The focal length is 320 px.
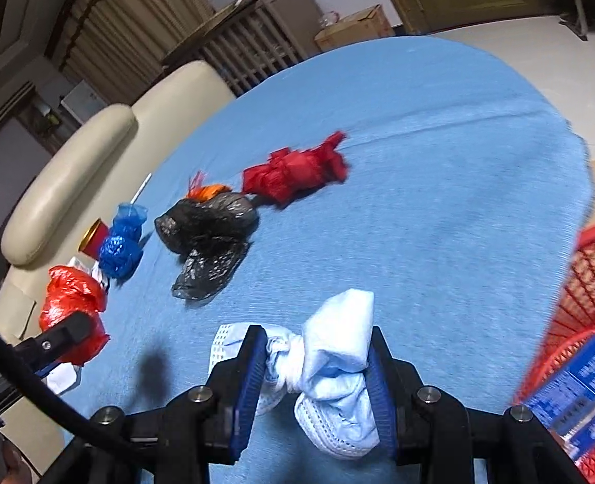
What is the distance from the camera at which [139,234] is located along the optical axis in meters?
0.481

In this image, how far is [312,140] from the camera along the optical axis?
0.371 metres

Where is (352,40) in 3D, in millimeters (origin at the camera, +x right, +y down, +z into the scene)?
(359, -1371, 1825)

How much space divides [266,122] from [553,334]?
500mm

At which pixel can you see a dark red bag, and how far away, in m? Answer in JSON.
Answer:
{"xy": [295, 174], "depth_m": 0.289}

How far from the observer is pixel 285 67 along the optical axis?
6.494 feet

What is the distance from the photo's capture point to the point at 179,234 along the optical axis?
0.321 m

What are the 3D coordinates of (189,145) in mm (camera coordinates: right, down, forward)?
(-269, -238, 733)

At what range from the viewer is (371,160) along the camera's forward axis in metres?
0.282

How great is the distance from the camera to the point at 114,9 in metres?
2.314

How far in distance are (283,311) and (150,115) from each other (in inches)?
33.21

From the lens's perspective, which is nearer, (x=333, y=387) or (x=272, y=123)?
(x=333, y=387)

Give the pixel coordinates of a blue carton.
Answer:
[589, 386]

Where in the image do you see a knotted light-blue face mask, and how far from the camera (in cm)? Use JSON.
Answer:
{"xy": [335, 371], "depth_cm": 10.2}

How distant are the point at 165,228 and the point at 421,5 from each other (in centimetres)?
253.4

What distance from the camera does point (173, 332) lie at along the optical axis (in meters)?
0.296

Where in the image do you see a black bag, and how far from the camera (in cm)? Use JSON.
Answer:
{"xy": [206, 225], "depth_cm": 30.3}

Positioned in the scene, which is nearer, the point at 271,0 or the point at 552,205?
the point at 552,205

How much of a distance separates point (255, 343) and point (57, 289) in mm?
177

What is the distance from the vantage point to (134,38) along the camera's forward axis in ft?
8.670
